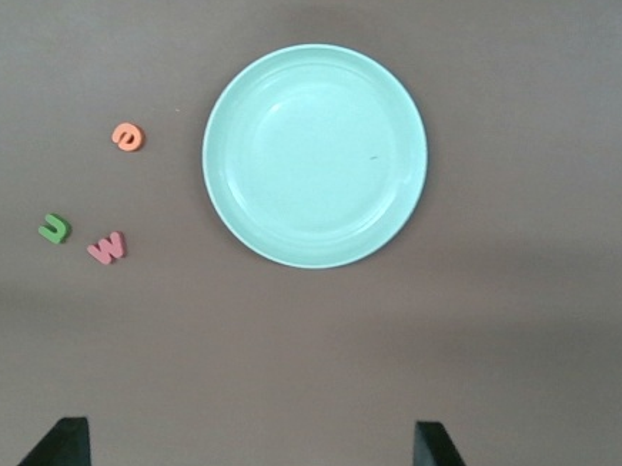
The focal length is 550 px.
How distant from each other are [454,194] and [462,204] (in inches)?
0.50

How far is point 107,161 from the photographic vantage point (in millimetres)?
521

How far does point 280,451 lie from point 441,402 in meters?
0.176

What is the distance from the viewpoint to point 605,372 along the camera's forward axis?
1.812ft

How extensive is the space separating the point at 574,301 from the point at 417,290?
0.496 ft

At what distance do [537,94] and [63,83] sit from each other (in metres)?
0.435

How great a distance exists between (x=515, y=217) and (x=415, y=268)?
0.104 metres

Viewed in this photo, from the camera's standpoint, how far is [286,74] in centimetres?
49.1

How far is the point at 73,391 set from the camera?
573mm

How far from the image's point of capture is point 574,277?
1.749 feet

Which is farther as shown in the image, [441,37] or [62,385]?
[62,385]

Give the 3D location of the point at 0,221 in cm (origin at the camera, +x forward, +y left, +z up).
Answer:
(53.6, 30.9, 1.1)

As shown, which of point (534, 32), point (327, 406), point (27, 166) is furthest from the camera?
point (327, 406)

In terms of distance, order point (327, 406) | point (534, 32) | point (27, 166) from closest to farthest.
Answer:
point (534, 32), point (27, 166), point (327, 406)

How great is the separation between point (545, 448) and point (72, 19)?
2.050 ft

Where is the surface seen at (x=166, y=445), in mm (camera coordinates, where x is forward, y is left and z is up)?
(583, 155, -227)

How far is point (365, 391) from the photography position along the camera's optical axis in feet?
1.848

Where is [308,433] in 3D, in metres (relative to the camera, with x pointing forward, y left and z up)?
(0.575, 0.003, -0.210)

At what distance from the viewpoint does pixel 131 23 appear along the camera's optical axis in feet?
1.622

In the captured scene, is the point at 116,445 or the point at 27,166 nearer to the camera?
the point at 27,166

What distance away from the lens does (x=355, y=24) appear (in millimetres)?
491

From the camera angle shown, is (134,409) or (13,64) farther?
(134,409)

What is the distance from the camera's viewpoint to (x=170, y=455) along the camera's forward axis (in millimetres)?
586
